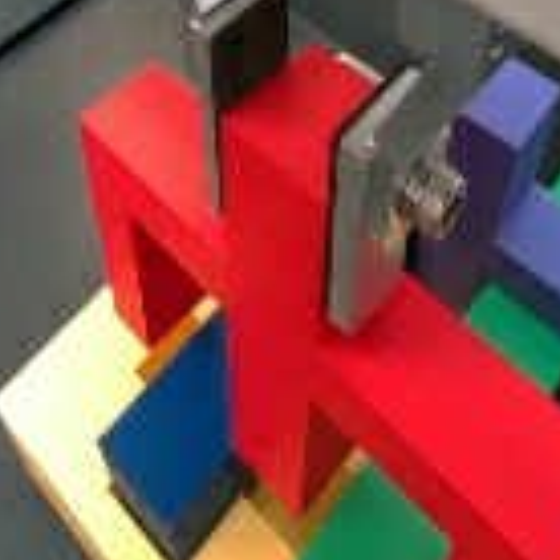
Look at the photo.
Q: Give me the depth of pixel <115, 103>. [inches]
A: Roughly 7.8 inches.
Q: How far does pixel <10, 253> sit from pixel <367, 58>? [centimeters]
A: Roughly 25.4 centimeters.
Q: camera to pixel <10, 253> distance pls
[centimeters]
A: Roughly 36.5 centimeters.
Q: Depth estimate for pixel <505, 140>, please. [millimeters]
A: Roughly 213 millimeters.
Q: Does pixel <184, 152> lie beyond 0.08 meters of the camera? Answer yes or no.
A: Yes.
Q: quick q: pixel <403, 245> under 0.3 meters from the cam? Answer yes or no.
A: Yes.
